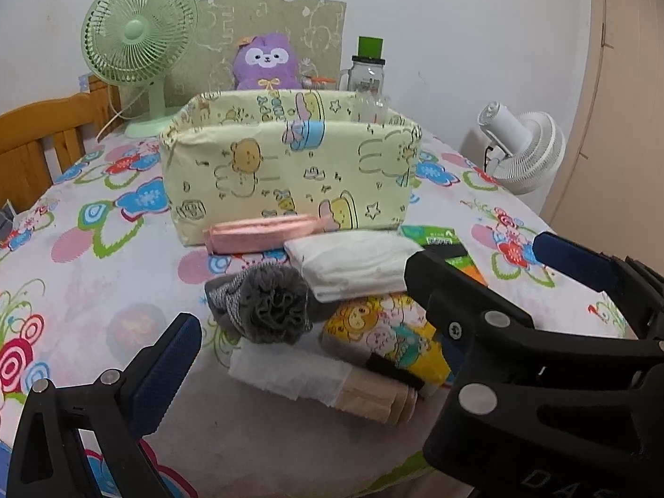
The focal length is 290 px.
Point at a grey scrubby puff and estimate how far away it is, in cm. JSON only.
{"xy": [273, 300], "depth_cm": 13.2}
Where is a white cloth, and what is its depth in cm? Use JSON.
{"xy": [357, 262], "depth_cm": 15.3}
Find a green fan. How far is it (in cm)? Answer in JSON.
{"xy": [137, 28], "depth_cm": 30.3}
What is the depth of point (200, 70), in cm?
56.3
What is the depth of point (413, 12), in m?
0.563
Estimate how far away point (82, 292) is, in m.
0.169
